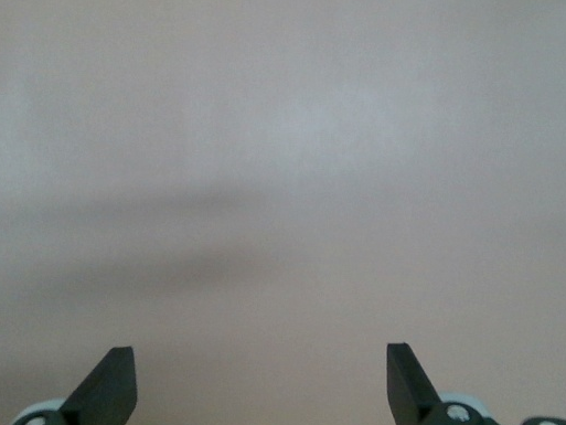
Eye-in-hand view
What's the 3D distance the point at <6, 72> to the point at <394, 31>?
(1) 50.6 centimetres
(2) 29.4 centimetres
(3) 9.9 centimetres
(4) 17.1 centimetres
(1) 50.6 centimetres
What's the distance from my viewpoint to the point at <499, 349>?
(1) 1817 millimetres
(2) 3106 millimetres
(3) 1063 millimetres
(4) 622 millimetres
(4) 622 millimetres
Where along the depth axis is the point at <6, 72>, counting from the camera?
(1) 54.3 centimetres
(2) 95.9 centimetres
(1) 54.3 centimetres
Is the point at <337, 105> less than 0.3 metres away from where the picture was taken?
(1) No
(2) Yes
(1) No
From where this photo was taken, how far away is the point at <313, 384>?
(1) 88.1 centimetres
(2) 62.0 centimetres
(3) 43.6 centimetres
(2) 62.0 centimetres
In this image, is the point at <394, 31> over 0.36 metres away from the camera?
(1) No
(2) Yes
(2) Yes
